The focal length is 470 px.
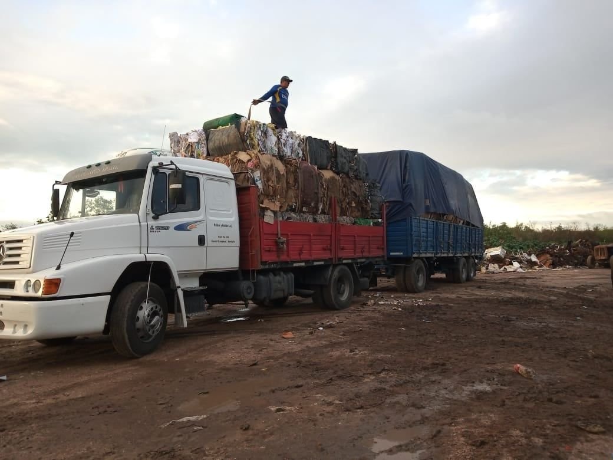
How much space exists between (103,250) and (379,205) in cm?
759

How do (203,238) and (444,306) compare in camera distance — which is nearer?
(203,238)

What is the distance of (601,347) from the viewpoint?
6.63 meters

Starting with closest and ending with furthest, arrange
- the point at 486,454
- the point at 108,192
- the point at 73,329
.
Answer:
the point at 486,454 → the point at 73,329 → the point at 108,192

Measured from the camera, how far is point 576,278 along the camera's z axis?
21188 mm

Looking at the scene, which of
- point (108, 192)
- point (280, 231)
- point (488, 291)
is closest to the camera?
point (108, 192)

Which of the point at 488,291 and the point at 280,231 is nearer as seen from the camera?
the point at 280,231

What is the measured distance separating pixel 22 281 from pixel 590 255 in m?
31.5

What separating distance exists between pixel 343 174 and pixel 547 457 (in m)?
8.12

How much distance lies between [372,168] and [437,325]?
22.9ft

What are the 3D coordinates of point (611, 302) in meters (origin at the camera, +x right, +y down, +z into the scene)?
(7.78, 1.86, 12.12)

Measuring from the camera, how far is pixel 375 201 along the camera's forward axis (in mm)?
11984

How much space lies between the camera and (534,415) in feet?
13.0

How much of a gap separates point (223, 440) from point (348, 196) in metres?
7.88

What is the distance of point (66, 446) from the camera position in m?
3.59

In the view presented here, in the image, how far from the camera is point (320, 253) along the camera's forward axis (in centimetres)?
982

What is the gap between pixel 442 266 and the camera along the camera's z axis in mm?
17391

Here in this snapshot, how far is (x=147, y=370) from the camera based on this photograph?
567cm

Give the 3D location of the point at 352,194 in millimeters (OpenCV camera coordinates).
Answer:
(1063, -816, 11047)

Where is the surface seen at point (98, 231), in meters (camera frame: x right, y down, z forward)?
(-2.64, 0.02, 6.02)

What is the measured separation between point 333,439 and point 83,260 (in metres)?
3.87

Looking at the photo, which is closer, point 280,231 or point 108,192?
point 108,192

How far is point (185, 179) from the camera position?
22.7 feet
